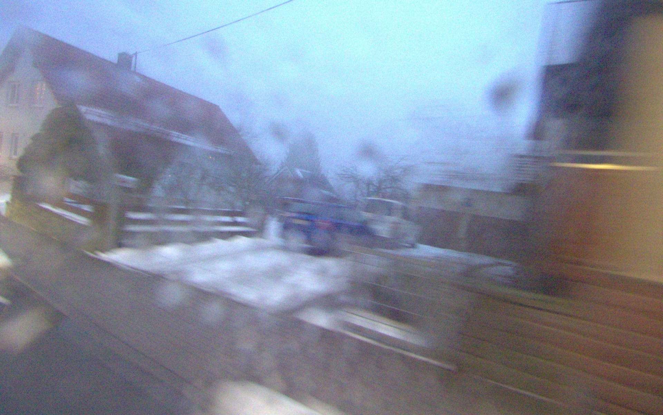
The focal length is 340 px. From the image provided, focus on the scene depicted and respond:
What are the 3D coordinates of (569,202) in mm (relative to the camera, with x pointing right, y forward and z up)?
(2209, 3182, 130)

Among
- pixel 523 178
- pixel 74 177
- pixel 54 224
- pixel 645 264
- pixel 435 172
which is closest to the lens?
pixel 645 264

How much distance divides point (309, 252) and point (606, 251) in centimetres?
702

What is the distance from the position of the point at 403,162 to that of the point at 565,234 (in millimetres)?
1765

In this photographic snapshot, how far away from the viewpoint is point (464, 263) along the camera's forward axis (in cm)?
414

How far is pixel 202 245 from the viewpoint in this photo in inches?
324

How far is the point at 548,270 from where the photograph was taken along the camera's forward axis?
324 cm

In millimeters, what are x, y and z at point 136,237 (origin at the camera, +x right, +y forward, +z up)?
(-3971, 6874, -395)

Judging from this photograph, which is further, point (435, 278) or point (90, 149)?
point (90, 149)

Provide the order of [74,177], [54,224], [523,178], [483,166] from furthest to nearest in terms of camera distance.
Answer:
[74,177], [54,224], [483,166], [523,178]

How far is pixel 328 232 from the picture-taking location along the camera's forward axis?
351 inches

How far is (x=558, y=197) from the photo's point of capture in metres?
3.25

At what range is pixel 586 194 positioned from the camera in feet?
10.0

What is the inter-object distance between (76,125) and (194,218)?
15.2 ft

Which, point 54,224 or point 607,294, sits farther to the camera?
point 54,224

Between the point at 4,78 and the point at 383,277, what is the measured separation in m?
27.1

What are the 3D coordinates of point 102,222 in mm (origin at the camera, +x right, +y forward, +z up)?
(-4297, 6343, -104)

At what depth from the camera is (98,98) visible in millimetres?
18699

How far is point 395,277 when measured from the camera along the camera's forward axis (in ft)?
15.2

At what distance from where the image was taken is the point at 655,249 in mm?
2752

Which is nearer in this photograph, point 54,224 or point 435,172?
point 435,172

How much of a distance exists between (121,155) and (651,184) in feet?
44.4

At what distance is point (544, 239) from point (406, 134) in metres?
1.85
